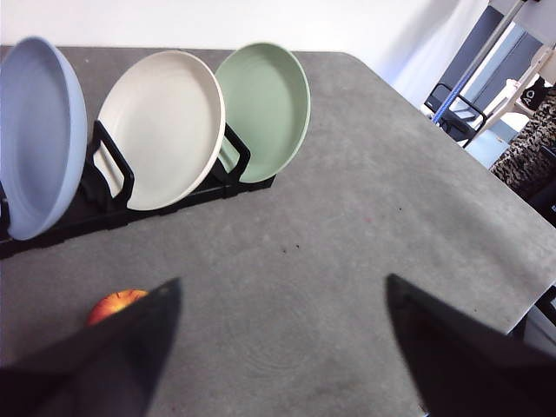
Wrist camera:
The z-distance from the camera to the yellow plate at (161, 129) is 504 mm.
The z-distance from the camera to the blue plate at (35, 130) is 432 mm.
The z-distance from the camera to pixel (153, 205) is 468 mm.
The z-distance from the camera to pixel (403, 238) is 658 mm.
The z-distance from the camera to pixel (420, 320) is 108 mm.
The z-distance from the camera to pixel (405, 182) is 780 mm.
